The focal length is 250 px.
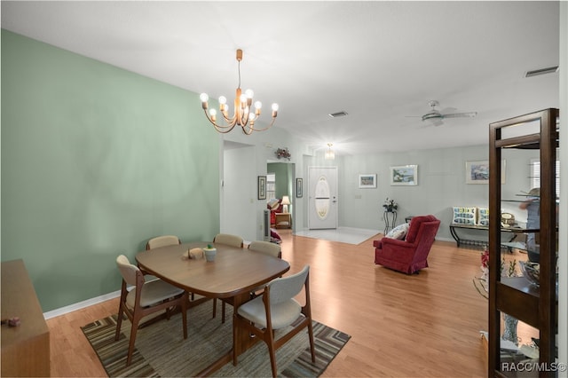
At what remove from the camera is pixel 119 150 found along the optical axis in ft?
9.41

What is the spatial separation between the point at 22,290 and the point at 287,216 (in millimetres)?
6800

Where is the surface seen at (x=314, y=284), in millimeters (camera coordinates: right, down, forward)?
(432, 1347, 3480)

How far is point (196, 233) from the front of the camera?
3678 millimetres

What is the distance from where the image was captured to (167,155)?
10.8 feet

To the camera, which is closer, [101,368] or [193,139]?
[101,368]

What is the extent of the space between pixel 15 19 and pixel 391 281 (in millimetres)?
4945

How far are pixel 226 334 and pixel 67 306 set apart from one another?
5.81ft

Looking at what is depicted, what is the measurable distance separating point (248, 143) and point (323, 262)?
271cm

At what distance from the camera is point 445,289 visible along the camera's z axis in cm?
333

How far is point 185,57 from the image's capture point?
261 cm

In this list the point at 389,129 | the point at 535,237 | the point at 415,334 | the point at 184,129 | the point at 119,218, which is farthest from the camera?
the point at 389,129

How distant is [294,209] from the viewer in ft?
23.7

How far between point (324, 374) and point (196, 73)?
328cm

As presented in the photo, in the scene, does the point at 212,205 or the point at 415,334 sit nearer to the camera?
the point at 415,334

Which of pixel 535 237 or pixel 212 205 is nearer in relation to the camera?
pixel 535 237

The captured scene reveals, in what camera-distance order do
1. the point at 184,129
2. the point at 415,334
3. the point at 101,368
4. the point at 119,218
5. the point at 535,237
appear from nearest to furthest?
the point at 535,237
the point at 101,368
the point at 415,334
the point at 119,218
the point at 184,129

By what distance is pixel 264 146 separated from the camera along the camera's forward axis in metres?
5.41

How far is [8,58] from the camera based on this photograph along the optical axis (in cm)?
220

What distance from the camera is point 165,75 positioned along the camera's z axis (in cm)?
307

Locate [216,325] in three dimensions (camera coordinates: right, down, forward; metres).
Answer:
(-0.65, 1.33, 2.40)

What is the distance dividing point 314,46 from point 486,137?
534 cm

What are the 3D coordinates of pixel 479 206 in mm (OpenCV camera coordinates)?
(4979, 440, 6273)
